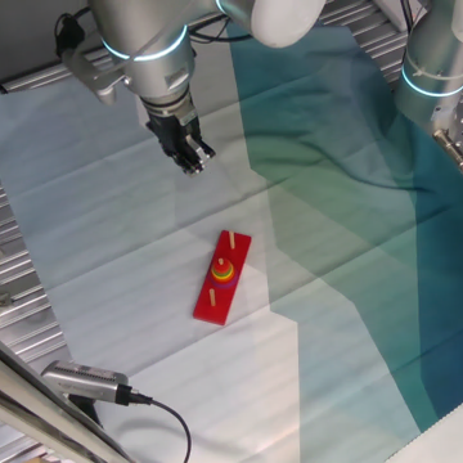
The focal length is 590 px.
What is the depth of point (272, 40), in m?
0.634
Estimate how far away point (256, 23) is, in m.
0.617
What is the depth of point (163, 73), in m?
0.711
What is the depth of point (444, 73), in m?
1.038
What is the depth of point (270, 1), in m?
0.597
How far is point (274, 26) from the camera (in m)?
0.616
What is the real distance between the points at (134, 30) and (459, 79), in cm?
63.9
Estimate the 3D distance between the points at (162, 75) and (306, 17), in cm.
19.0
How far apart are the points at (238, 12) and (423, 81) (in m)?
0.535
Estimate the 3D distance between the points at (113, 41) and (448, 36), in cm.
56.0
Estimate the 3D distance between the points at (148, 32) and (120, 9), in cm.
4.2
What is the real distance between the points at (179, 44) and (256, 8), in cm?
13.2
